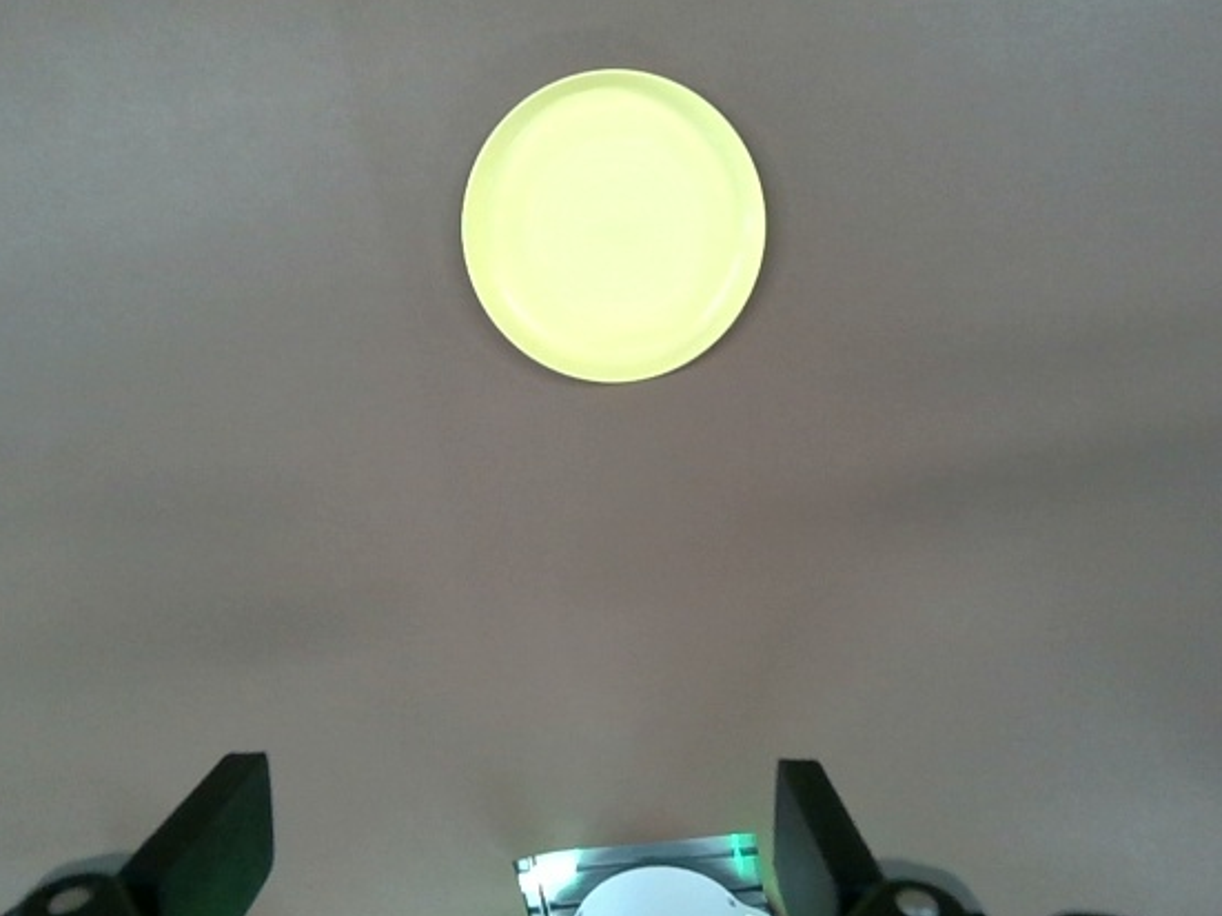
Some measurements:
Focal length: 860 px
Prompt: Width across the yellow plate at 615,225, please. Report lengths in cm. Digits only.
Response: 18.6

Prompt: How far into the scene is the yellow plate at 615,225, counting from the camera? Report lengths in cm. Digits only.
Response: 53.4

